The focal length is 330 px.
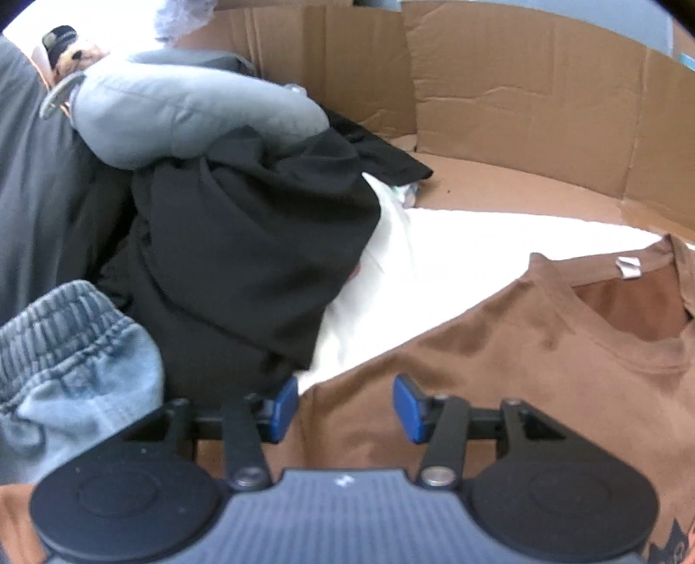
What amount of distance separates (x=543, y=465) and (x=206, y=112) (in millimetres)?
259

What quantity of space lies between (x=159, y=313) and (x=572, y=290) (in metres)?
0.27

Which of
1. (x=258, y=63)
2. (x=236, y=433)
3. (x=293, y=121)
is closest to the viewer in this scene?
(x=236, y=433)

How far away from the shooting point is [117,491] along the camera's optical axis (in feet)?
0.14

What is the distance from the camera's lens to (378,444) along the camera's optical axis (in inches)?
5.69

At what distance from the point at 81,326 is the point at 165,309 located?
5.6 centimetres

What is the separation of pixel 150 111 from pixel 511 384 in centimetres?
29.9

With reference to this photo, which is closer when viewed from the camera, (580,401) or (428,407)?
(428,407)

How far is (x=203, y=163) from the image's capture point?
0.612 feet

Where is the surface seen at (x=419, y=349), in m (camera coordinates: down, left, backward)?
(0.026, -0.040, -0.170)

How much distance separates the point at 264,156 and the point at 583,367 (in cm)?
24.8

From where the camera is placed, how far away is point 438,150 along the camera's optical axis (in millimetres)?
388

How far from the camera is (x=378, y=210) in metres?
0.22

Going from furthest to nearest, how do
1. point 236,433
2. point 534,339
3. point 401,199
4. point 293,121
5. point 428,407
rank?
1. point 401,199
2. point 293,121
3. point 534,339
4. point 428,407
5. point 236,433

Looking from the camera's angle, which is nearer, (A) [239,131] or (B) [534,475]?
(B) [534,475]

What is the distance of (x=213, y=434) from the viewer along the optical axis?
0.285 ft

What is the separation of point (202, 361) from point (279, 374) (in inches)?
1.70

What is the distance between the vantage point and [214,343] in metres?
0.16

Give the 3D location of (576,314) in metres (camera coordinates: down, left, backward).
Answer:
(0.009, -0.152, -0.170)

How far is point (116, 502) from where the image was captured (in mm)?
40

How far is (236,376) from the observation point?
161mm

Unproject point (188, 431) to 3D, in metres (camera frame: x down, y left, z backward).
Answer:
(0.037, 0.045, -0.078)

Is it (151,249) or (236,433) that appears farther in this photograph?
(151,249)
